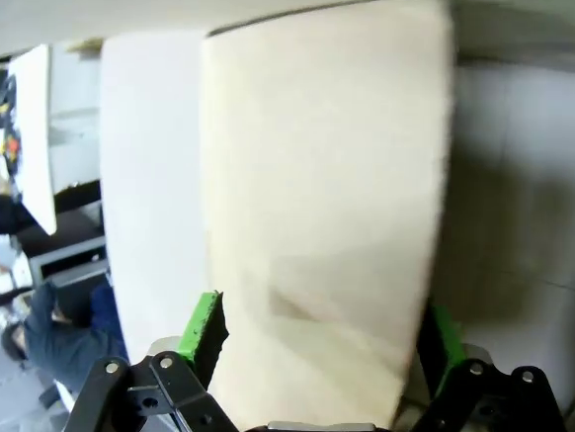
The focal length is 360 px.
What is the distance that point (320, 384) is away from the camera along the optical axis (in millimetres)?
156

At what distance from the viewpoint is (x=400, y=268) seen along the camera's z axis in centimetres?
11.9

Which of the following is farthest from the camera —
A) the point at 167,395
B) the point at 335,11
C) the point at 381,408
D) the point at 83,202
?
the point at 83,202

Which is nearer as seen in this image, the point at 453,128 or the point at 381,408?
the point at 381,408

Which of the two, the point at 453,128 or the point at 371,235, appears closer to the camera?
the point at 371,235

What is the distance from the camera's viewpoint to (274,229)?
151 mm

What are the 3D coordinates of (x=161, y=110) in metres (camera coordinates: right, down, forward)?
(-0.134, -0.112, 0.353)

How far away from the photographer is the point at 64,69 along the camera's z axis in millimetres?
2445

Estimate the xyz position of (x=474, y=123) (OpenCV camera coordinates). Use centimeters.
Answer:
(10.7, -5.3, 18.1)

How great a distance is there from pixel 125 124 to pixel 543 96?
428 mm

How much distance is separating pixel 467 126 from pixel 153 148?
31.9 cm

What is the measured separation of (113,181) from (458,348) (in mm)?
474

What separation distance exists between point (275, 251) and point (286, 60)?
0.078 metres

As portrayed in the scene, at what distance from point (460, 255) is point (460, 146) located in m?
0.066

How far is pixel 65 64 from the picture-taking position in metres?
2.439

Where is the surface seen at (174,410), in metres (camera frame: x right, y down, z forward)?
(-0.030, 0.051, 0.081)

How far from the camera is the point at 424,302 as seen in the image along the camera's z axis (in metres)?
0.117

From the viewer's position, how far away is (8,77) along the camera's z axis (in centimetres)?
109.9

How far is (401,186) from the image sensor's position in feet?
0.370

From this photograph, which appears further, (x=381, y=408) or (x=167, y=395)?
(x=381, y=408)

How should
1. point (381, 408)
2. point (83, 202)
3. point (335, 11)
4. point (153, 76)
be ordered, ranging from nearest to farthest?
1. point (335, 11)
2. point (381, 408)
3. point (153, 76)
4. point (83, 202)

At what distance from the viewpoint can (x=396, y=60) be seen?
10.2 centimetres

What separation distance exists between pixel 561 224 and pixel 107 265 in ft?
8.717
